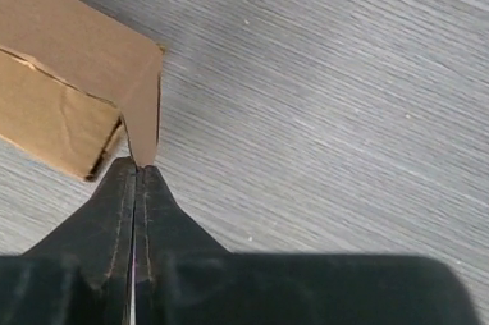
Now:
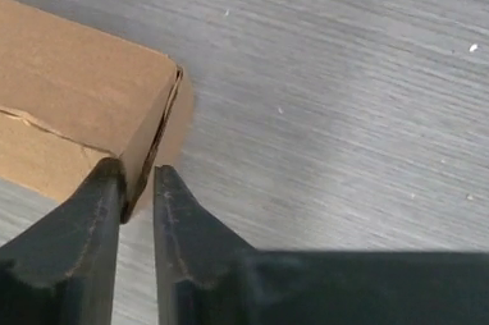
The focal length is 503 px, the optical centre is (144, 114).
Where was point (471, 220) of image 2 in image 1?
[404, 136]
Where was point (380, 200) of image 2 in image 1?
[327, 112]
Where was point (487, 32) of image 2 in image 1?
out of view
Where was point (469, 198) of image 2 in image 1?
[406, 116]
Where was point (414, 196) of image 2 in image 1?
[357, 110]
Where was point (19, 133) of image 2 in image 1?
moved
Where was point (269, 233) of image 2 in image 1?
[223, 134]
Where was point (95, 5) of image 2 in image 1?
out of view
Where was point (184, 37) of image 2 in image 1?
out of view
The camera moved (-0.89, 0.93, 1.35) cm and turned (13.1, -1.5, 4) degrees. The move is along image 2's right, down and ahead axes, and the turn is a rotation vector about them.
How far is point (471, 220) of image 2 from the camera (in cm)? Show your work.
In image 1: (404, 136)
Lens distortion: too large to triangulate
Estimated depth ≈ 22.1 cm
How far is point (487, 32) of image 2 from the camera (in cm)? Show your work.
In image 1: out of view, so can't triangulate
Estimated depth ≈ 22.7 cm
